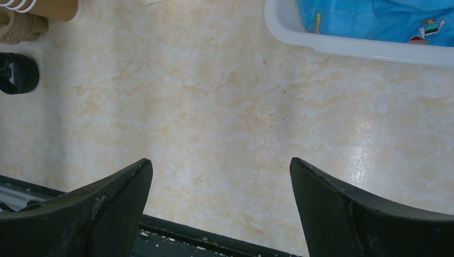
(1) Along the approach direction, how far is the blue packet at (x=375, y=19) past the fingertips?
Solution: 7.3 inches.
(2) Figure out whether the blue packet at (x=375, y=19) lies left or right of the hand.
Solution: Right.
